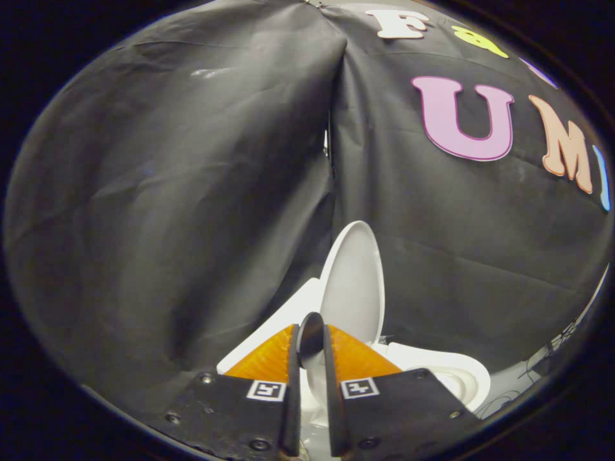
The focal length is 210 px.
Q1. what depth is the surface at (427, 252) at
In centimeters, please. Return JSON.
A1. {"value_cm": 51.3}

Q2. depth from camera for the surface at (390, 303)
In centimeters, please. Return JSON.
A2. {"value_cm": 59.5}

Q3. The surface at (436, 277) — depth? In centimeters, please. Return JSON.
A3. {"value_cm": 50.7}

